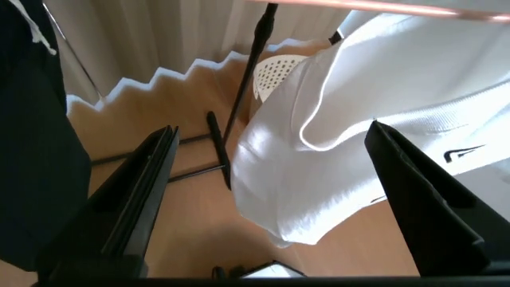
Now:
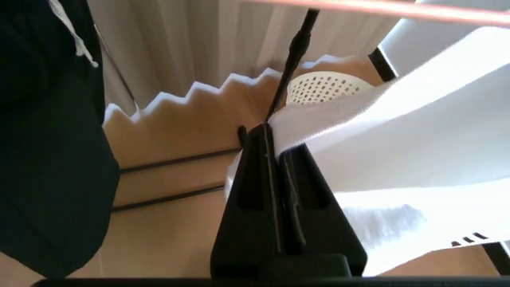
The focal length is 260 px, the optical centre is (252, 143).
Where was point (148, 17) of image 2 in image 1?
[106, 0]
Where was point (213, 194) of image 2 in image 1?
[185, 179]
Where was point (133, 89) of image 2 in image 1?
[93, 77]
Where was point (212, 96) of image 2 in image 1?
[177, 81]
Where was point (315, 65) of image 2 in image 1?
[279, 48]
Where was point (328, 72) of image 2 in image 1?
[292, 56]
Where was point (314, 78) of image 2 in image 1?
[278, 62]
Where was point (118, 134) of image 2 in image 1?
[80, 125]
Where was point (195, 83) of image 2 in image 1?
[159, 69]
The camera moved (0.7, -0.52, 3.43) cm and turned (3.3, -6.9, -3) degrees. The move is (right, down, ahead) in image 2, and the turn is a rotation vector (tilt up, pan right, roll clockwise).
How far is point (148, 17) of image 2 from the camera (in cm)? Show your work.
In image 1: (106, 0)
Lens distortion: small
Without the rotation = (106, 0) rotated by (-3.3, 6.9, 3) degrees = (155, 20)
Disparity in x = 155 - 148 = 7 px, too small to triangulate
Depth by eye: about 87.4 cm
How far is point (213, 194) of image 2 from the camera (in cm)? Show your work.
In image 1: (185, 179)
Lens distortion: small
Without the rotation = (185, 179) rotated by (-3.3, 6.9, 3) degrees = (215, 191)
Disparity in y = 191 - 194 = -3 px, too small to triangulate
Depth by eye: about 122.6 cm
